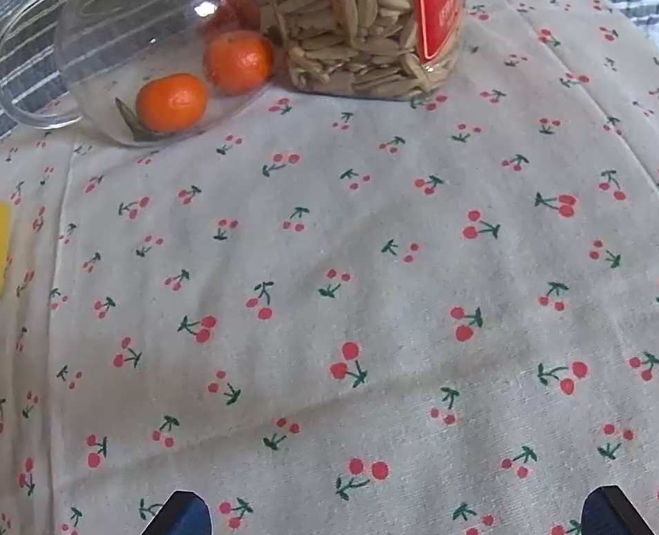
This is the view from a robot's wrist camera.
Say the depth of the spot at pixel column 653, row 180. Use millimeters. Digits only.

179

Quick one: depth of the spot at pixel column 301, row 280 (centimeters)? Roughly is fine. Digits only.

20

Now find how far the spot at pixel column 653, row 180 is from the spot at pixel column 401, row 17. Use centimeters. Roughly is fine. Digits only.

13

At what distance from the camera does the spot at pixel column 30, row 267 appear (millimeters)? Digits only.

251

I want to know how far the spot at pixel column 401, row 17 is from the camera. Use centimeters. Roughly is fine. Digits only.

20

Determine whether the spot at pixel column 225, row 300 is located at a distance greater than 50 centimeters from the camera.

no

